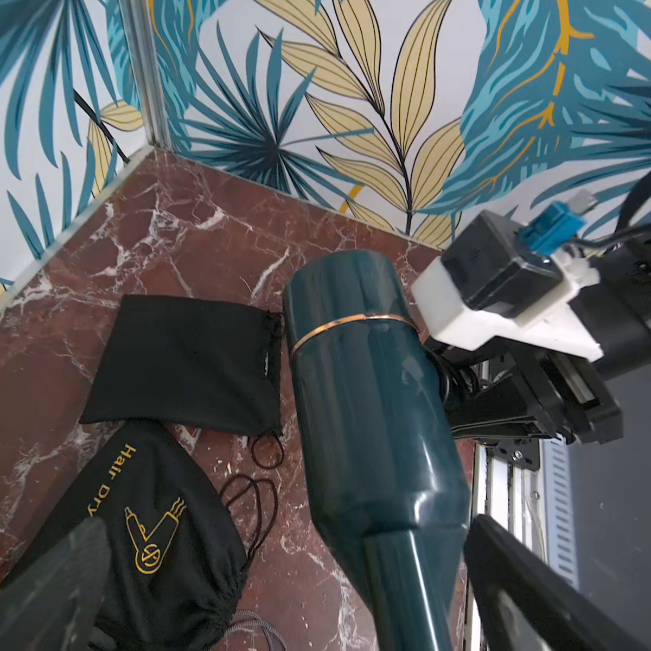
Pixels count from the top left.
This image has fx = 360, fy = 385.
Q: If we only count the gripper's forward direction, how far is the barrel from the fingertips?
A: roughly 5.3 centimeters
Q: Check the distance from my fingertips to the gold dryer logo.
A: roughly 34.0 centimeters
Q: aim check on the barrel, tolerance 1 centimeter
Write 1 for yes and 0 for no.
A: 0
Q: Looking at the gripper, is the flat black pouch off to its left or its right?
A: left
